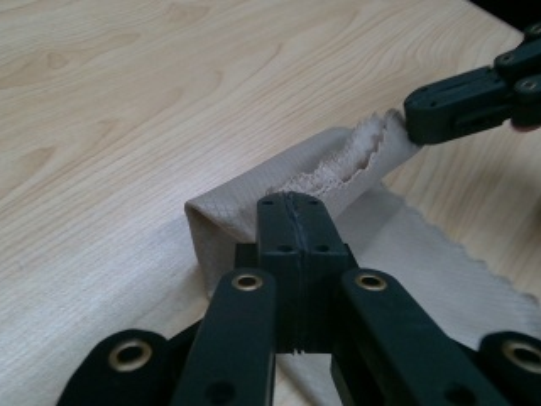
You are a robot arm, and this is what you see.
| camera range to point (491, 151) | 27 centimeters |
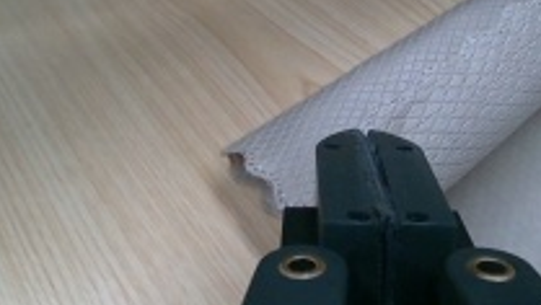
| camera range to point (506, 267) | 7 centimeters |
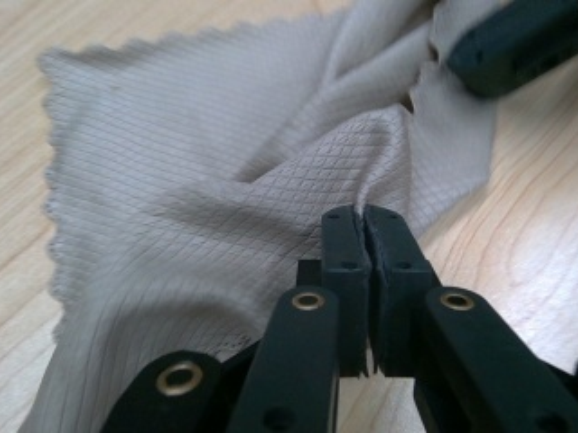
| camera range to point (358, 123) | 11 centimeters |
